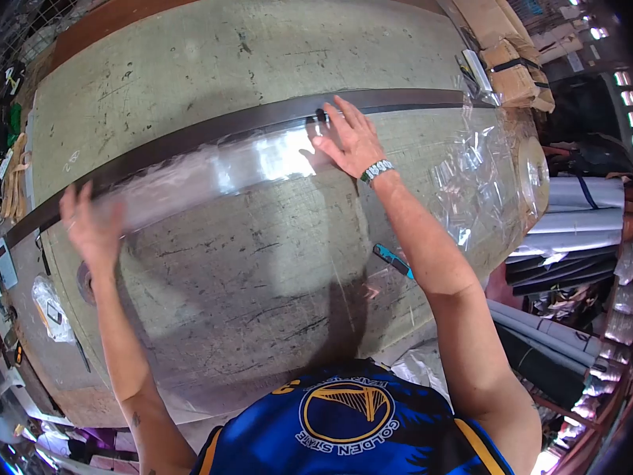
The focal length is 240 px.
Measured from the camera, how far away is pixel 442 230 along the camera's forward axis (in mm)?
325

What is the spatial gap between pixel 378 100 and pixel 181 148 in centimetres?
45.2

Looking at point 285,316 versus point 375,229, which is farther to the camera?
point 375,229

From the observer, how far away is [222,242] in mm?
423

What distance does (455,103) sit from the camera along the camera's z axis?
582 mm

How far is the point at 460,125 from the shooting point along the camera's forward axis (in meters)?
0.591

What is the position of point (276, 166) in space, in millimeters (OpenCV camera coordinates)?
(-75, -133, 438)

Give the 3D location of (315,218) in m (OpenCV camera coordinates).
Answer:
(-0.002, -0.037, 0.478)

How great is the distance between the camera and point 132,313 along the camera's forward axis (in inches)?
14.24

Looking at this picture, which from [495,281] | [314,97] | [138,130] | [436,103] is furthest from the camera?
[495,281]

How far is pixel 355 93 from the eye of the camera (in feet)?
1.581

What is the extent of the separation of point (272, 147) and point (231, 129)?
0.287ft

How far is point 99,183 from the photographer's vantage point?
326 mm

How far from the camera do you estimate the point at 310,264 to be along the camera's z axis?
48.3 cm

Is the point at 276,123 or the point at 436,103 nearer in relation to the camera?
the point at 276,123

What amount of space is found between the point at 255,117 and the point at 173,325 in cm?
44.0

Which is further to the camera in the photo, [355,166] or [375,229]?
[375,229]

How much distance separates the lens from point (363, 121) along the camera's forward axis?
406 millimetres

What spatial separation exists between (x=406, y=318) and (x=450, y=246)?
0.331 m

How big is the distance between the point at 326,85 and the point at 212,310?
1.711 ft

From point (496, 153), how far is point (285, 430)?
942mm

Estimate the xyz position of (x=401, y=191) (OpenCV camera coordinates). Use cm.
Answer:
(13.5, -7.3, 36.6)

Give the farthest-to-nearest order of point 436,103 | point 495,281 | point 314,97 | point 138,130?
1. point 495,281
2. point 436,103
3. point 314,97
4. point 138,130
